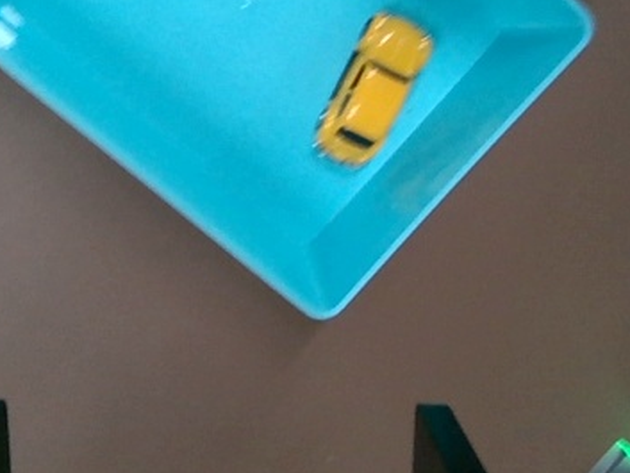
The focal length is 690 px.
Question: The yellow beetle car located at (393, 50) less wide than 8.6cm? Return a boolean.
Answer: true

Question: wondering how long the yellow beetle car located at (393, 50) is
(Unit: centimetres) A rough figure will do. Leave out the unit.
Answer: 10

